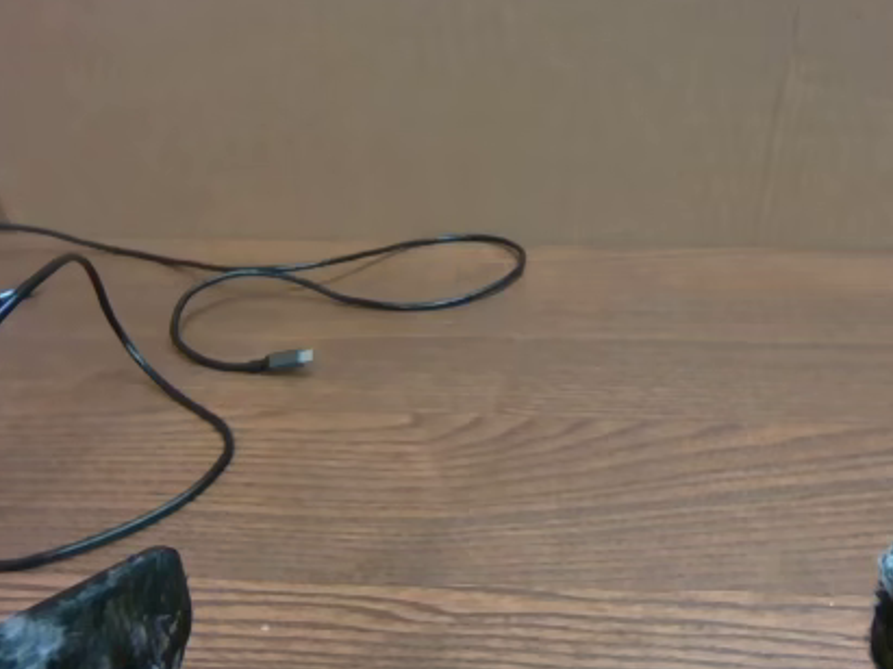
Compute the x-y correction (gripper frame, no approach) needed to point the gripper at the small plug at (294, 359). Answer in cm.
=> left by 15.1, down by 12.7
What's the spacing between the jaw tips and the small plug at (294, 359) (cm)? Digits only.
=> 37.0
